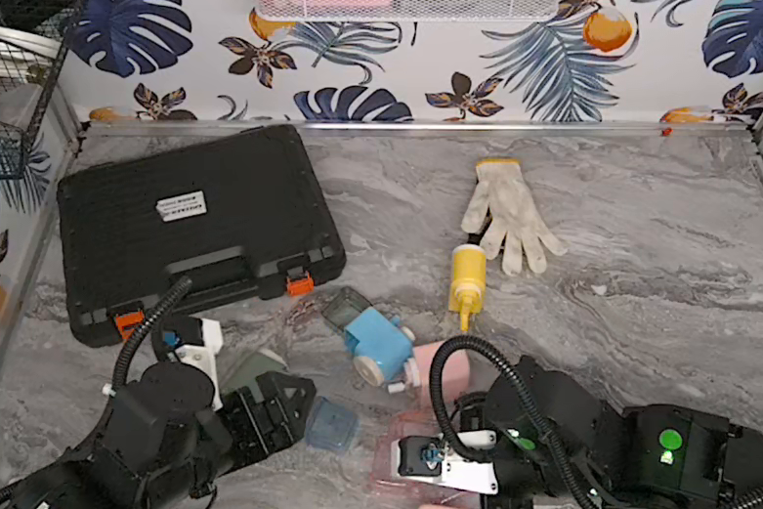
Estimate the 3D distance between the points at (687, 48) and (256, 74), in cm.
69.2
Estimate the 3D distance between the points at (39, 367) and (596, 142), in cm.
92.1
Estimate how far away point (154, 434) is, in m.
0.53
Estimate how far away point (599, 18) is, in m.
1.11
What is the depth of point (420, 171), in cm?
119.2
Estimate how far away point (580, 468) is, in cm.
53.2
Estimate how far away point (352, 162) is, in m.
1.20
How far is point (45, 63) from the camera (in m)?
0.82
